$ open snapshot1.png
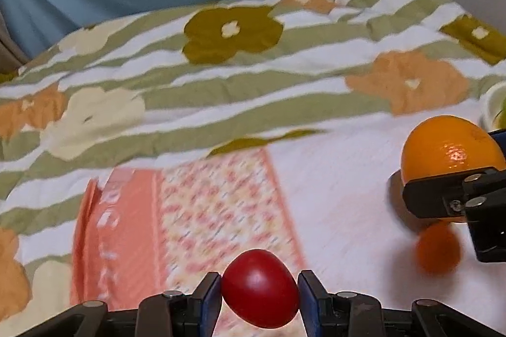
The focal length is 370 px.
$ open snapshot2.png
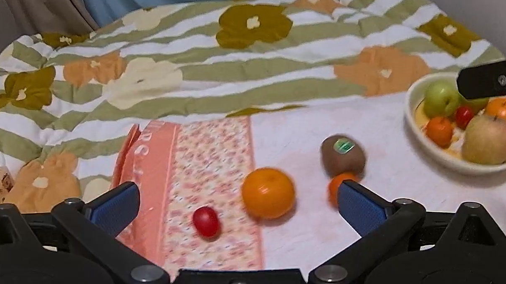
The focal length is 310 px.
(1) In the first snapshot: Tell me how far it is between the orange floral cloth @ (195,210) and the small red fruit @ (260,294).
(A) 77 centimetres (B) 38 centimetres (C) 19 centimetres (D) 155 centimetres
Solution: C
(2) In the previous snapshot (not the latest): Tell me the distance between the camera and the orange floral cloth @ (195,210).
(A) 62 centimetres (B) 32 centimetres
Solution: B
